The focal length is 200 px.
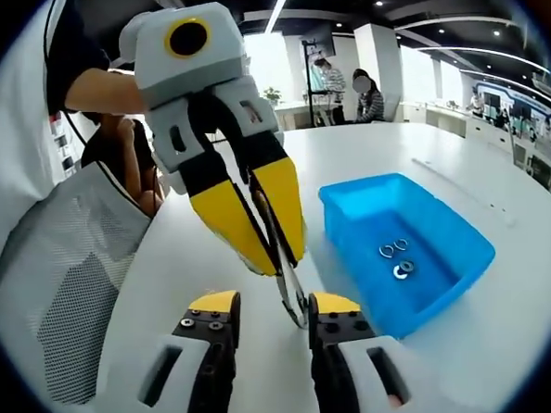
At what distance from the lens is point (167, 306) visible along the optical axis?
15.7 centimetres

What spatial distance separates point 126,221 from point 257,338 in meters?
0.279

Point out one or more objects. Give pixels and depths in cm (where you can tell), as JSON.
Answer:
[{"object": "mesh chair", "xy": [70, 266]}, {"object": "tweezers", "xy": [286, 273], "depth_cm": 8.3}]

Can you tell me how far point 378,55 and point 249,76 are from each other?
14.005ft

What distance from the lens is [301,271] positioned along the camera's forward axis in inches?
7.17

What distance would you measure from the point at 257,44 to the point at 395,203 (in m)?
4.248

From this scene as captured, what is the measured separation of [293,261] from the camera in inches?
3.27

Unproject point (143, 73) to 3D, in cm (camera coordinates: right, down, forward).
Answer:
(-8.3, -8.3, 8.0)

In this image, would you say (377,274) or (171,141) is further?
(377,274)

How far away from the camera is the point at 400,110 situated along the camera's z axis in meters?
2.667

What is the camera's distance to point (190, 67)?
9.0 centimetres

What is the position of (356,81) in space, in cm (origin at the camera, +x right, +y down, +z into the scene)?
(88.7, -136.3, 169.6)

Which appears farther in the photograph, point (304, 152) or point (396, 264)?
point (304, 152)

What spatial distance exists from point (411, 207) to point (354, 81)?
7.090ft

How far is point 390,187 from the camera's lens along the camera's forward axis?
0.220m

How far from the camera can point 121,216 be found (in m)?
0.252

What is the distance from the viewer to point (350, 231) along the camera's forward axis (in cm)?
15.5

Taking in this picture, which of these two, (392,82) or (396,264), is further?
(392,82)
